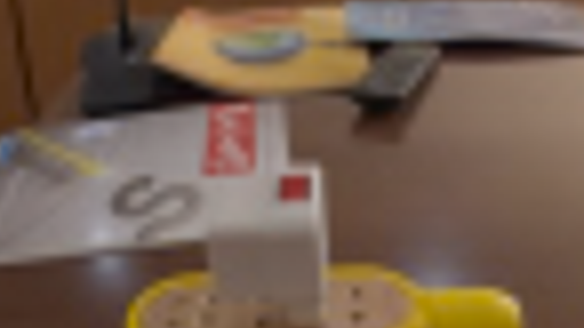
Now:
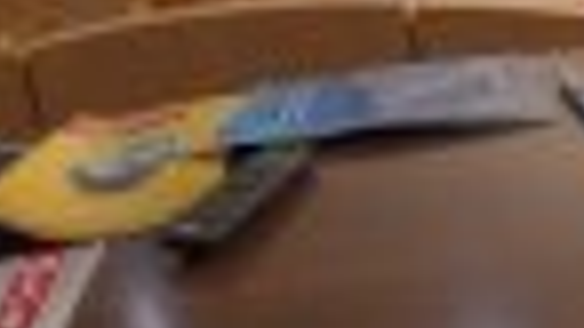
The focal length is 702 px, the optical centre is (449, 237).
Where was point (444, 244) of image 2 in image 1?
[564, 117]
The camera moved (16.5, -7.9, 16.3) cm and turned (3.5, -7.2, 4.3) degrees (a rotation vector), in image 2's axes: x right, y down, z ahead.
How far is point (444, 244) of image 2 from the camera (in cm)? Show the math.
Match in image 1: (564, 117)
Lens distortion: small
Without the rotation = (564, 117) rotated by (-3.5, 7.2, -4.3) degrees = (647, 146)
Parallax in x = 647 - 444 = 203 px
Pixels from centre = 647 - 449 = 198 px
Depth = (focal length * move right - pixels from centre * move ahead) / parallax = (702 * 16.5 - 198 * 16.3) / 203 = (11583 - 3227.4) / 203 = 8355.6 / 203 = 41.2 cm
